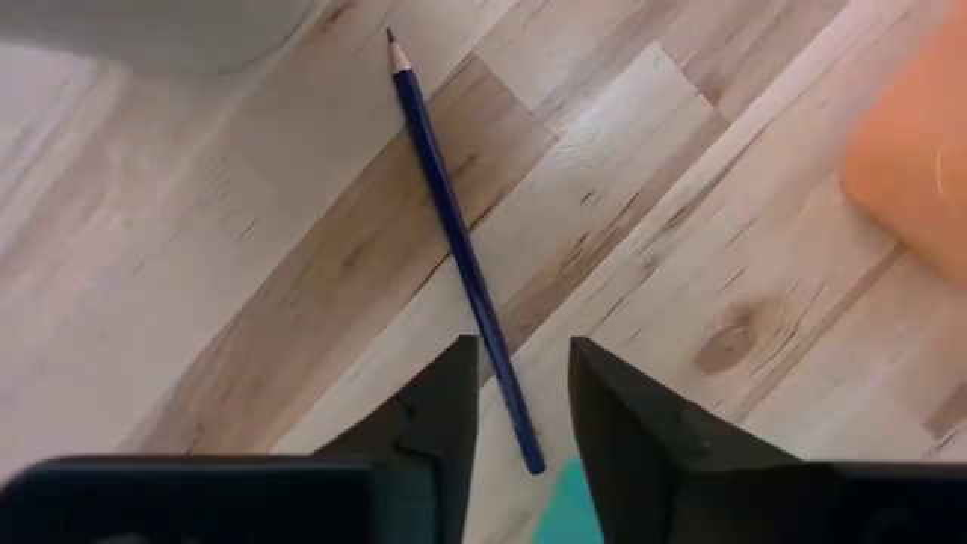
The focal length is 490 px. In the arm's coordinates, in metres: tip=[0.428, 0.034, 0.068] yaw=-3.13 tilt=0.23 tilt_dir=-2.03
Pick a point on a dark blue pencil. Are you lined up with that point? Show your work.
Dark blue pencil: pixel (454, 242)
Going straight down, the gripper lands at: (493, 298)
Offset right in the picture ≈ -0.015 m
Offset up in the picture ≈ 0.021 m
Picture right, in the arm's axes = (cos(yaw), sin(yaw)) = (cos(-3.13), sin(-3.13)) = (-1.000, -0.012)
Picture up, in the arm's axes = (-sin(yaw), cos(yaw)) = (0.012, -1.000)
Move = offset right × picture right + offset up × picture up = -0.015 × (-1.000, -0.012) + 0.021 × (0.012, -1.000) = (0.015, -0.021) m
New position = tip + move = (0.428, 0.034) + (0.015, -0.021) = (0.443, 0.013) m
Length of the move = √(0.015² + (-0.021)²) = 0.026 m
Lined up (within 0.02 m)? 0.026 ≥ 0.02, so no
